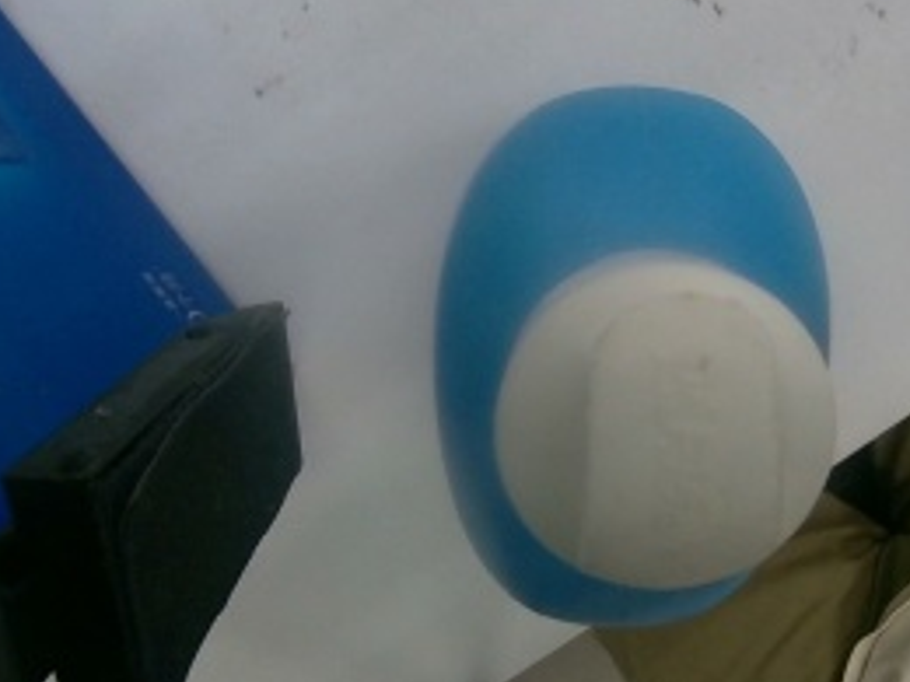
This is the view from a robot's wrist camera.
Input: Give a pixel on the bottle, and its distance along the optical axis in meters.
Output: x=621, y=183, 0.087 m
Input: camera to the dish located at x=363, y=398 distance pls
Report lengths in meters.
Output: I don't see the dish anywhere in the frame.
